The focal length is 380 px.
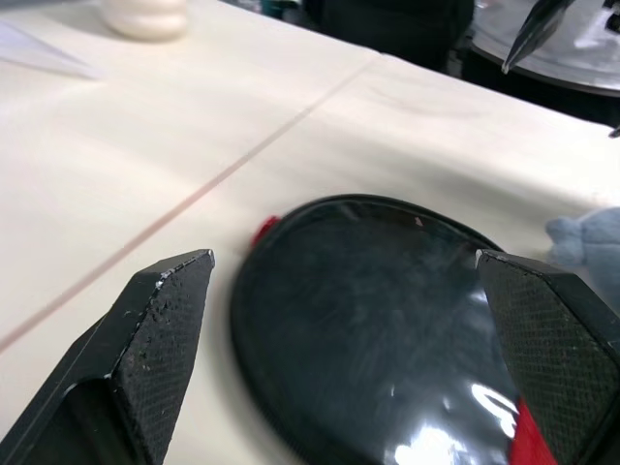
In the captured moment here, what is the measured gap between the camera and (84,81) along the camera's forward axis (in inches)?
13.59

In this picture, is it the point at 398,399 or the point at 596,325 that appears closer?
the point at 596,325

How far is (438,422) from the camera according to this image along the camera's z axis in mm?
166

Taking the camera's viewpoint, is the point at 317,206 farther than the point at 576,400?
Yes

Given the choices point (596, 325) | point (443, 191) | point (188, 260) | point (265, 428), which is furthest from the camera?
point (443, 191)

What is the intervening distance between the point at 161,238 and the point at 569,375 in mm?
208

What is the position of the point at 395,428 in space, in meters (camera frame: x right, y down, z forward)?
(0.037, 0.082, 0.160)

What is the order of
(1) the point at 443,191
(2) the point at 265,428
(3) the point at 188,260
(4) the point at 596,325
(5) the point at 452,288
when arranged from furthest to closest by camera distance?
(1) the point at 443,191 > (5) the point at 452,288 > (2) the point at 265,428 > (3) the point at 188,260 > (4) the point at 596,325

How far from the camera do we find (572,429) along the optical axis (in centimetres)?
6.4

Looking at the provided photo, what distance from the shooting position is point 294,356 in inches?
6.94

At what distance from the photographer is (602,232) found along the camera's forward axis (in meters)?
0.236

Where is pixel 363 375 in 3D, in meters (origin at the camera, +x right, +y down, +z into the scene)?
(0.025, 0.065, 0.176)

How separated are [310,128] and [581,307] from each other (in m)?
0.318

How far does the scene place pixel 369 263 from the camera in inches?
9.10

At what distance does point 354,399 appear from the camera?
0.167m

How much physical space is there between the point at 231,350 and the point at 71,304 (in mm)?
82

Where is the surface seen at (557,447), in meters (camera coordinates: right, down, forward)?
(0.045, 0.038, 0.068)

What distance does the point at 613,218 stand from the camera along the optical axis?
237 mm

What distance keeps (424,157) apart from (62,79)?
33.9cm

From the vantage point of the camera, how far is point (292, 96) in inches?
15.97

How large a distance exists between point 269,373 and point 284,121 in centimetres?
25.5

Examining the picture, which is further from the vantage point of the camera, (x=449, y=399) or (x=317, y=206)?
(x=317, y=206)

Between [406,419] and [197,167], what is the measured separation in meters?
0.217
